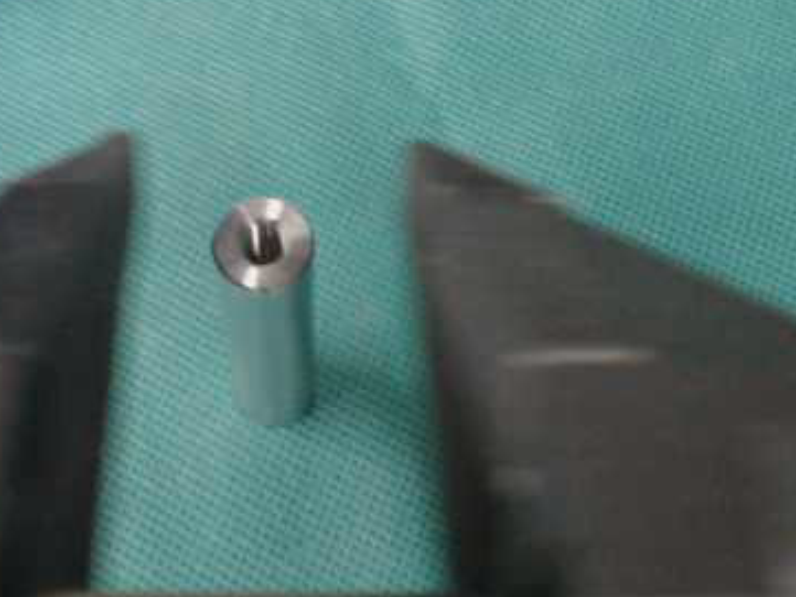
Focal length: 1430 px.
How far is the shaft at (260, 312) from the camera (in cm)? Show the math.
Real size ≈ 1.0 cm
Opposite edges: (226, 312), (312, 312)
Size in pixels = 312 - 226 = 86 px
Distance = focal length × real size / size in pixels = 1430 × 1.0 / 86 = 16.6 cm
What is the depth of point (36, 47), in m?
0.234
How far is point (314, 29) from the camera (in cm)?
23.4
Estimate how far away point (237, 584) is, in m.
0.190
